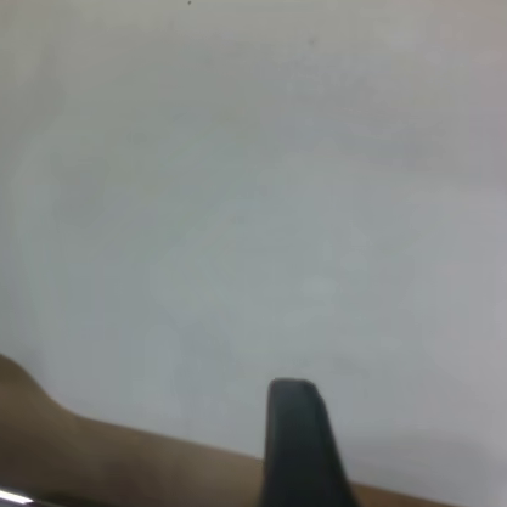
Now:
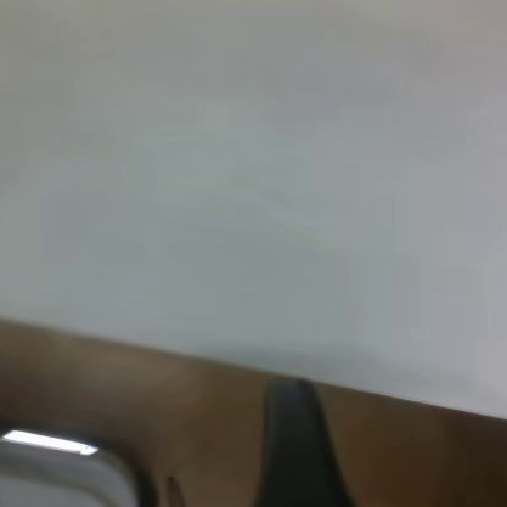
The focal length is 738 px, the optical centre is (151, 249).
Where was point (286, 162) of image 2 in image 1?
[390, 291]
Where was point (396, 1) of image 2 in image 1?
[489, 142]
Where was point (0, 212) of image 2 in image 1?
[129, 337]
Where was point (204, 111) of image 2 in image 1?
[311, 245]
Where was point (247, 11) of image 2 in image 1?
[347, 155]
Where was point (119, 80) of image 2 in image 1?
[233, 219]
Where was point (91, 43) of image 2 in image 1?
[207, 187]
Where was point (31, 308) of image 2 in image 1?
[156, 425]
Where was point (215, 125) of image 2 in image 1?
[321, 258]
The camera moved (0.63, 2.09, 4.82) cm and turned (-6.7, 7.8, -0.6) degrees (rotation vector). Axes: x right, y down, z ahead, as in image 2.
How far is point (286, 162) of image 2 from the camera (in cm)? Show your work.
Match in image 1: (390, 291)
Lens distortion: small
With the camera's turn undone = (390, 291) rotated by (6.7, -7.8, 0.6) degrees = (283, 206)
Disparity in y = 206 − 162 = 44 px
Pixels from centre = 206 − 249 = -43 px
Depth = (focal length × move down − pixels from centre × move ahead) ÷ disparity = (738 × 2.09 − (-43) × 4.82) ÷ 44 = (1542.42 − (-207.26)) ÷ 44 = 1749.68 ÷ 44 = 39.8 cm
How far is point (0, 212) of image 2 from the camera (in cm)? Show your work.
Match in image 1: (129, 337)
Lens distortion: small
With the camera's turn undone = (129, 337) rotated by (6.7, -7.8, 0.6) degrees = (27, 250)
Disparity in y = 250 − 212 = 38 px
Pixels from centre = 250 − 249 = 1 px
Depth = (focal length × move down − pixels from centre × move ahead) ÷ disparity = (738 × 2.09 − 1 × 4.82) ÷ 38 = (1542.42 − 4.82) ÷ 38 = 1537.6 ÷ 38 = 40.5 cm
